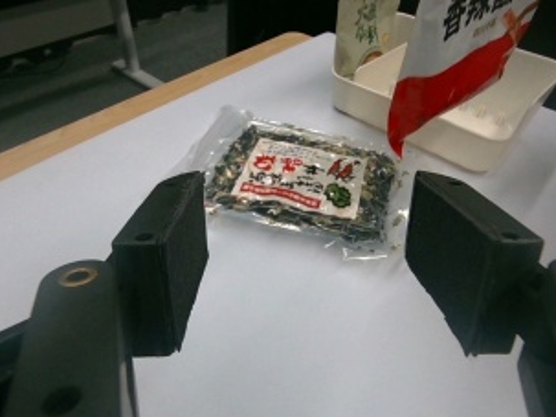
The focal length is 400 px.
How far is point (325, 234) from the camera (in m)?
0.35
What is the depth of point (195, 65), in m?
2.05
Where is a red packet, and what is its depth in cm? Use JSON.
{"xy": [467, 32], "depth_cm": 26.6}
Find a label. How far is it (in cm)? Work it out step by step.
Pixel: (307, 179)
Edges: (244, 166), (359, 189)
Size in pixels = sqrt((359 - 244)^2 + (189 - 166)^2) = 117 px
Physical size: about 11.7 cm
Depth = focal length * physical size / size in pixels = 400 * 11.7 / 117 = 40.0 cm
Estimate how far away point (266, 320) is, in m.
0.30
